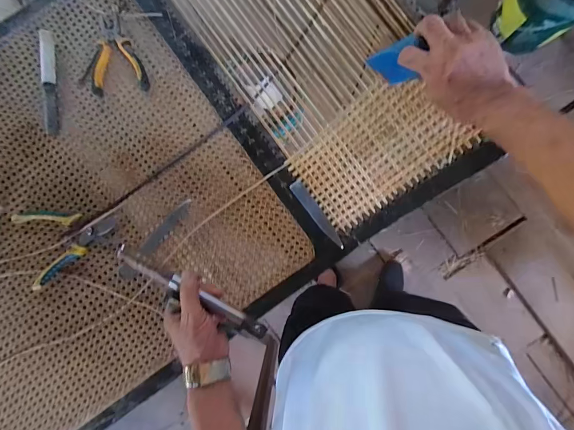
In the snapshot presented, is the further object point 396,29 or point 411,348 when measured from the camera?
point 396,29

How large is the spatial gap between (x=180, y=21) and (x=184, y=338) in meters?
0.571

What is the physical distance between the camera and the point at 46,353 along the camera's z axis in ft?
1.861

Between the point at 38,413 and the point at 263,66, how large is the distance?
744 mm

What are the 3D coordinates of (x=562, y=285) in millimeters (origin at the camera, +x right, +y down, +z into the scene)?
(1046, 268, 1182)

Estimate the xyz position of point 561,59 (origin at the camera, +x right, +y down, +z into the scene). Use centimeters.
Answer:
(108.0, -61.3, 122.5)

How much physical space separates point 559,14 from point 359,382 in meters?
1.324

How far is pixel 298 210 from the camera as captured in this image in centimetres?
56.7

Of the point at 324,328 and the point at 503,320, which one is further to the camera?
the point at 503,320

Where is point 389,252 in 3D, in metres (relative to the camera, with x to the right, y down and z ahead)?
(0.424, 0.155, 1.284)

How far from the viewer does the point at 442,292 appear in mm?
1271

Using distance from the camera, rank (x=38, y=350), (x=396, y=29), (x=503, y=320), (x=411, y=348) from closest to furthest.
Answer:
1. (x=411, y=348)
2. (x=396, y=29)
3. (x=38, y=350)
4. (x=503, y=320)

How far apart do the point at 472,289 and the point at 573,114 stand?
32.56 inches

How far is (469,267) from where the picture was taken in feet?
4.179

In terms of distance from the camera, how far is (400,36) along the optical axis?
458 mm

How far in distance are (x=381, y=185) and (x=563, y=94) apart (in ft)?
4.199

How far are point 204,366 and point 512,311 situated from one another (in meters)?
1.320

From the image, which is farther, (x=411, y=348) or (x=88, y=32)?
(x=88, y=32)

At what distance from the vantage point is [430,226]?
4.201ft

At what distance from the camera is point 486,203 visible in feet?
4.084

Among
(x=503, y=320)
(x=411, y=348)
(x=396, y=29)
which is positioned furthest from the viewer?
(x=503, y=320)

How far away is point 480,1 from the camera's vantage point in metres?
1.425

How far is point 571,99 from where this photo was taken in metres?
1.247
